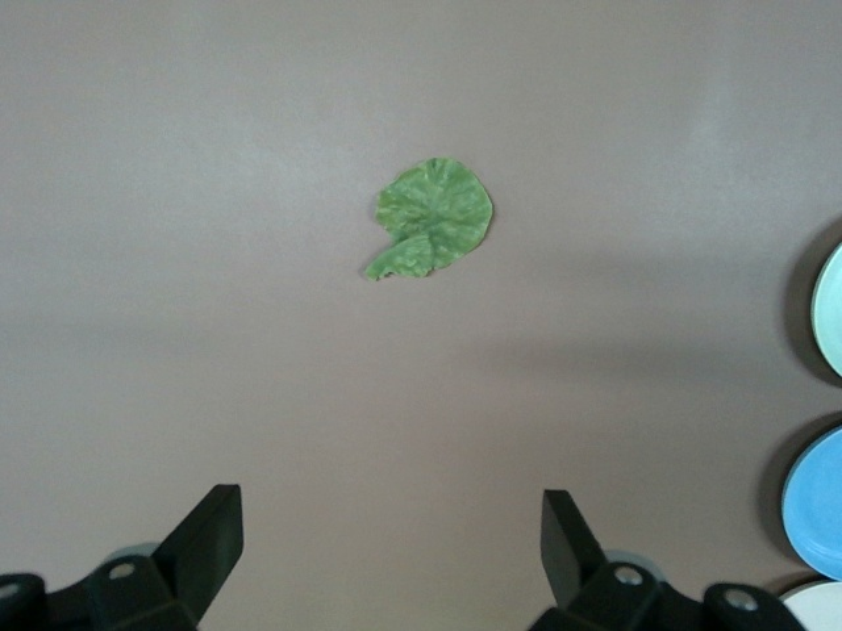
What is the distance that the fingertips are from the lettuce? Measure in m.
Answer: 0.396 m
